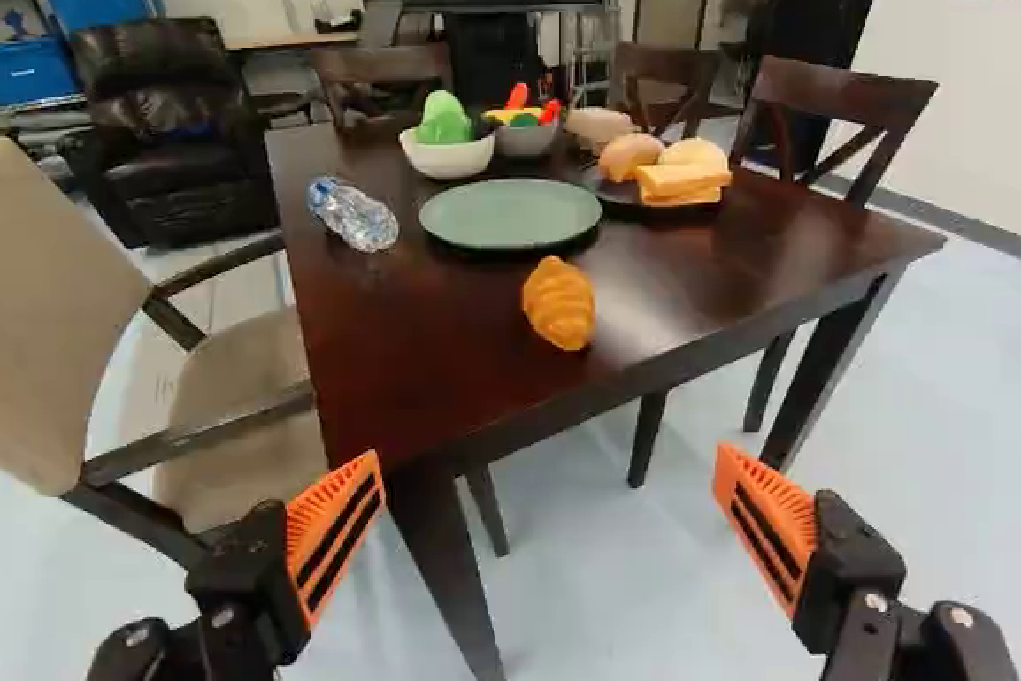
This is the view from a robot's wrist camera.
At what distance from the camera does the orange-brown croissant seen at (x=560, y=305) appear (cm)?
Estimated at 37.6 cm.
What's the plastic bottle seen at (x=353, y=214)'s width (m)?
I'd estimate 0.063 m.
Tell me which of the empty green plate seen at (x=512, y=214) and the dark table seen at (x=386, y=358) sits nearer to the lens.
The dark table is closer.
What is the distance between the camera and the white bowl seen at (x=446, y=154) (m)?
About 0.698 m.
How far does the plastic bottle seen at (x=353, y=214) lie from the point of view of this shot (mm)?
500 mm.
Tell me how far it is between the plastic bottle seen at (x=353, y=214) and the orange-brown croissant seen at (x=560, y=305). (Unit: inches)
Looks like 11.8 in.
